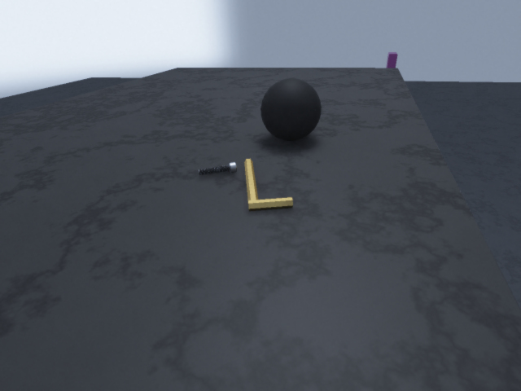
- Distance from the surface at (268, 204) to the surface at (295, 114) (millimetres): 128 mm
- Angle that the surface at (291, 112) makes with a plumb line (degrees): 12 degrees
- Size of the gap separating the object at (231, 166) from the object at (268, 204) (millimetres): 8 mm
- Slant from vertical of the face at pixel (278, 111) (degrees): 12 degrees
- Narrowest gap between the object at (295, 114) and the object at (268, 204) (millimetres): 53 mm
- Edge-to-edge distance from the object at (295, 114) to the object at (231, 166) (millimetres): 69 mm
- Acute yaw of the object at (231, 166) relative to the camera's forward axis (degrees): 75 degrees
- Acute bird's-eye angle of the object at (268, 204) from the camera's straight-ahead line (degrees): 4 degrees
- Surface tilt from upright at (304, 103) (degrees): 25 degrees
